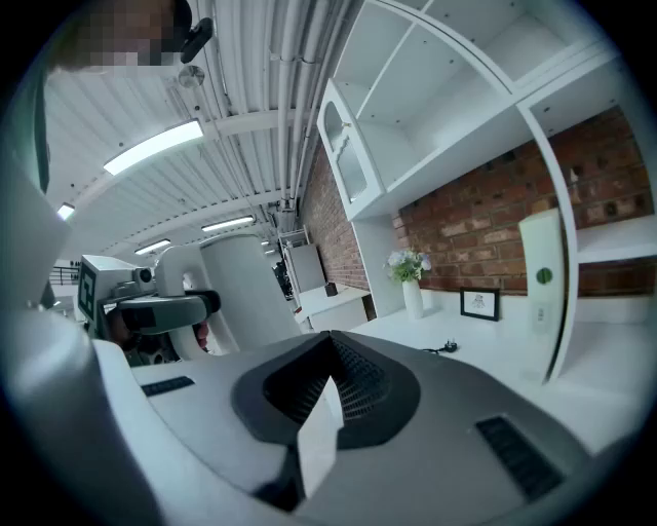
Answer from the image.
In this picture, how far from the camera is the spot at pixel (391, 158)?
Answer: Around 506 millimeters
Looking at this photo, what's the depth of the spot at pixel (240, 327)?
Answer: Around 185 millimeters
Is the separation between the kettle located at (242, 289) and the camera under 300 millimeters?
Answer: Yes
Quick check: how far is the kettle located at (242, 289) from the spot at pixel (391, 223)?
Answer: Around 803 millimeters
